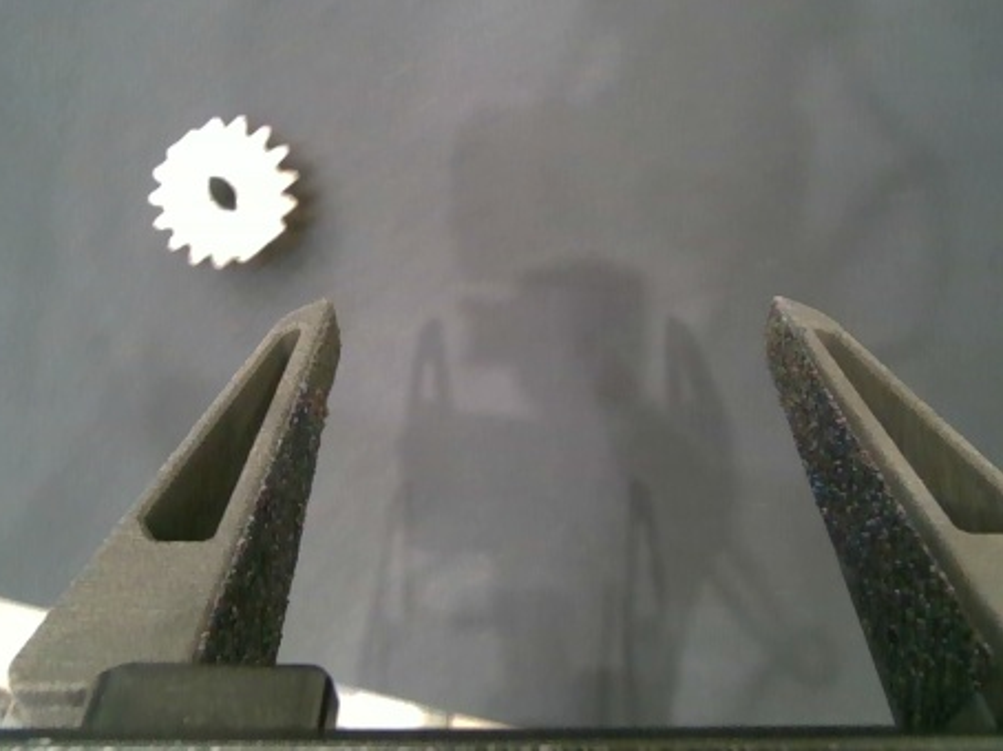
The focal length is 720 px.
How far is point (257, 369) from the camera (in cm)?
10.4
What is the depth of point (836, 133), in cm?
22.7
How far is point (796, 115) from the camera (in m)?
0.23
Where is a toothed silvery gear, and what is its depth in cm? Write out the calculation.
Location: (222, 199)
Endpoints: (179, 139), (267, 244)
Span in pixels = √((267 - 179)² + (244 - 139)²) = 137 px
True span ≈ 4.2 cm
Depth = focal length · true span / span in pixels = 720 · 4.2 / 137 = 22.1 cm
